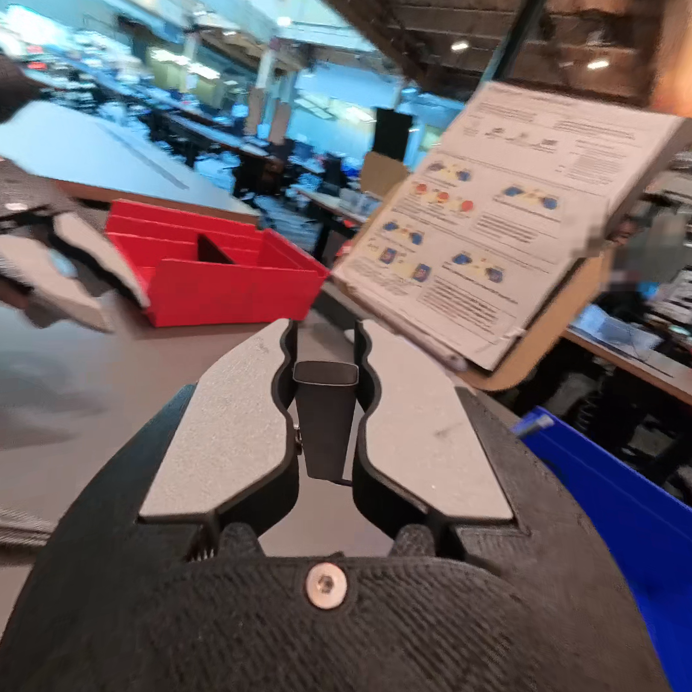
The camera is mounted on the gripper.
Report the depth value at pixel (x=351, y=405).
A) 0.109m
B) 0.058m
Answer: A)
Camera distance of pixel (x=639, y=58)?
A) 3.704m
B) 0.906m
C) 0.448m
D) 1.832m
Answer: A)
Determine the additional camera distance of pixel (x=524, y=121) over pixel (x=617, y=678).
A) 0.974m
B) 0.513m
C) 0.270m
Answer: B)
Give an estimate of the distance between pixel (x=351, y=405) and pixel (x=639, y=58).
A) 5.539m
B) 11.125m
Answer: A)
